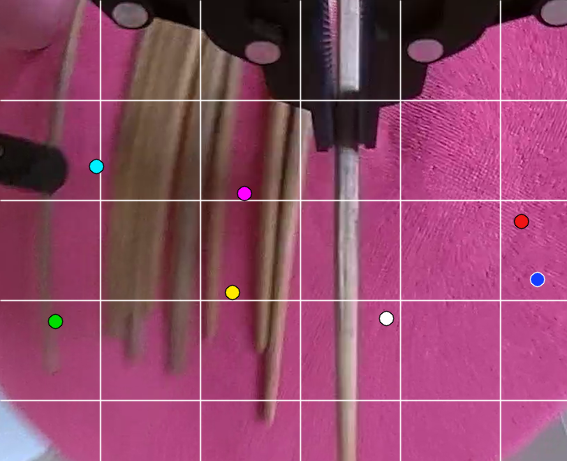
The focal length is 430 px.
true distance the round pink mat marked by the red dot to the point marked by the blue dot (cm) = 2.2
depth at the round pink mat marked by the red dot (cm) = 13.4
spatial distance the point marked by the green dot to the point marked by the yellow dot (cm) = 13.9
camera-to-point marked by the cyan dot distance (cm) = 20.8
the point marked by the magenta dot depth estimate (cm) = 17.4
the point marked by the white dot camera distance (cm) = 15.7
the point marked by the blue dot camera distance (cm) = 13.4
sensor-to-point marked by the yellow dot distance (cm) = 18.2
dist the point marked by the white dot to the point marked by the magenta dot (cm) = 7.5
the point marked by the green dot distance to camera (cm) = 24.0
